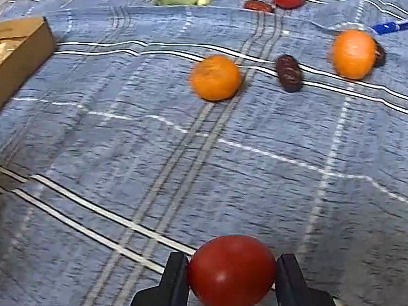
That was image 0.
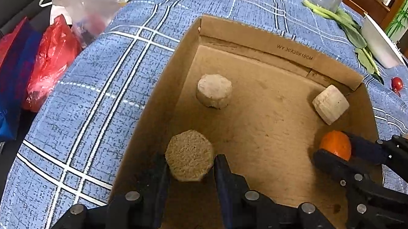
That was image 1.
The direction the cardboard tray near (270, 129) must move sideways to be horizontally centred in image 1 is left.
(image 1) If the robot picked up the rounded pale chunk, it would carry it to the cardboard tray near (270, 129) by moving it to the right in the frame.
